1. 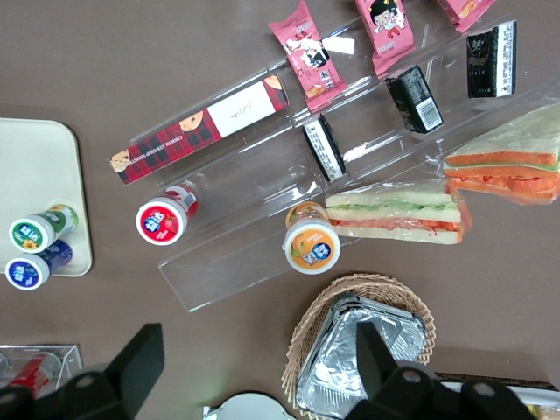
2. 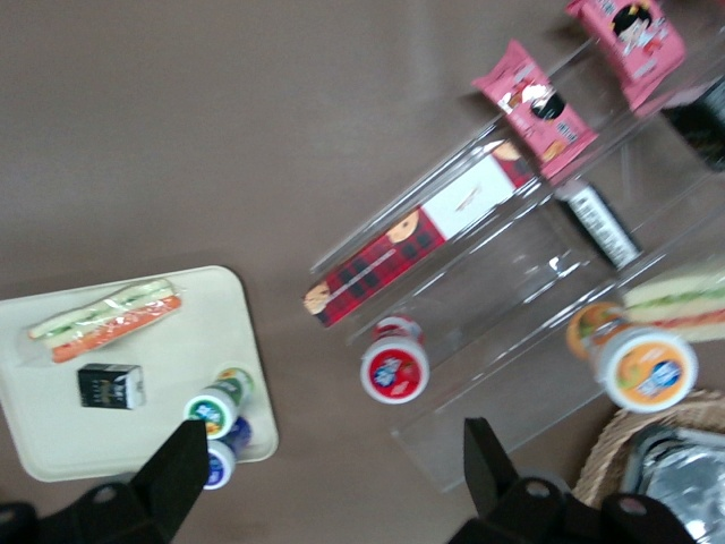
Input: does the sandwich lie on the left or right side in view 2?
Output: left
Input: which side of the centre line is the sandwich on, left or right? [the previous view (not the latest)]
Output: right
